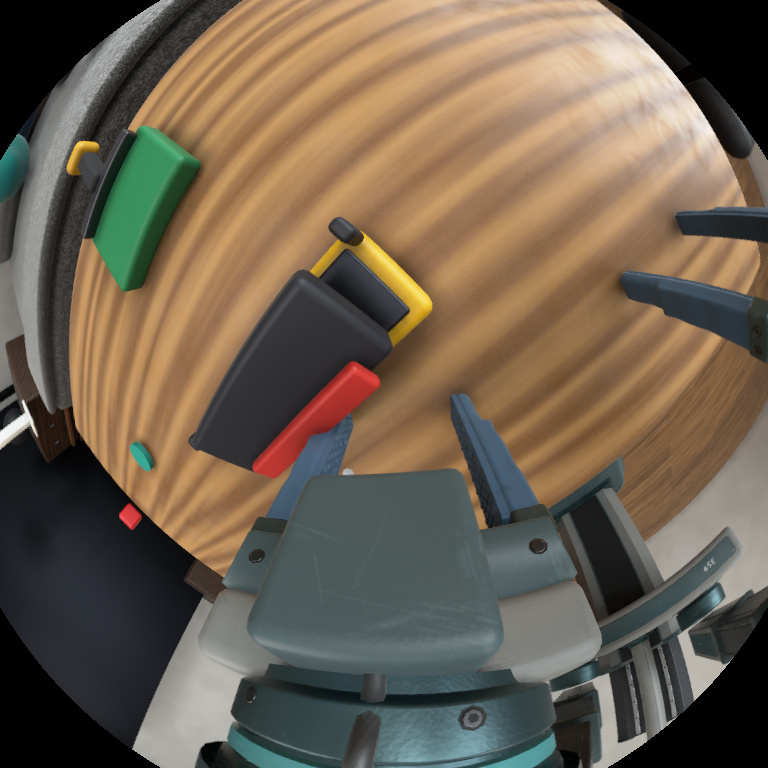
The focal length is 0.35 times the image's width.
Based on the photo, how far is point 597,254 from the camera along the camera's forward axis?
0.12 metres

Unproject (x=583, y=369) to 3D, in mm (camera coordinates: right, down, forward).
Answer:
(134, -10, 146)

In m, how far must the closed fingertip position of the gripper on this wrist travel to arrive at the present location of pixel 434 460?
0.05

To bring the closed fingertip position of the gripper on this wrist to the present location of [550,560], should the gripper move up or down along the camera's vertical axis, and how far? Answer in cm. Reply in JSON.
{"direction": "down", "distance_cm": 2.1}

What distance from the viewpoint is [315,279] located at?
0.320 ft

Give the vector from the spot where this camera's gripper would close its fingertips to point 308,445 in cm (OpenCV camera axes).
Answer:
(-4.7, 1.2, -4.5)

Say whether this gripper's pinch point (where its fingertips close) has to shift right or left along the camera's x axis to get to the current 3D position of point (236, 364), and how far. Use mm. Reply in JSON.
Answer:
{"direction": "left", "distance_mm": 77}

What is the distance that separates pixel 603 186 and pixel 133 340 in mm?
403

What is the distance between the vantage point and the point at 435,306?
0.473 ft

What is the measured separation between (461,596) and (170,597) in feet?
7.87

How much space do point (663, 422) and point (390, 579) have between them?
5.525 ft

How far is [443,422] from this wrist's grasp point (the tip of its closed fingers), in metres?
0.03

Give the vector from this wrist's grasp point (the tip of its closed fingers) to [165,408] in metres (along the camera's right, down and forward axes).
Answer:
(-0.231, 0.007, 0.039)

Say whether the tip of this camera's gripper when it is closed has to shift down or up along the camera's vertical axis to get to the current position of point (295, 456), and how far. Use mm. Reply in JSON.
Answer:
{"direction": "down", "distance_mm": 23}

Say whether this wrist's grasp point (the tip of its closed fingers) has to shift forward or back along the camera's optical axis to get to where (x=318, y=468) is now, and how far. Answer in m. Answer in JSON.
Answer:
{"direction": "back", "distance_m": 0.062}

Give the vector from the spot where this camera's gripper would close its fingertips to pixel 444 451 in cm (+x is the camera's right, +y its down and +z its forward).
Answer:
(3.3, 3.1, 1.5)

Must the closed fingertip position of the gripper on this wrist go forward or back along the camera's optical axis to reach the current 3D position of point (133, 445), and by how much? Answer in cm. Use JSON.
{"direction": "forward", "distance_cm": 6.4}

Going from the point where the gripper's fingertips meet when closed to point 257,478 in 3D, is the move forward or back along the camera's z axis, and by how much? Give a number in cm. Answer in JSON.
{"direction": "forward", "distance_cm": 5.4}

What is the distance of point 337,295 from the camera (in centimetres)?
10.5

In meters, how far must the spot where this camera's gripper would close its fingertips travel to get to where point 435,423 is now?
0.03
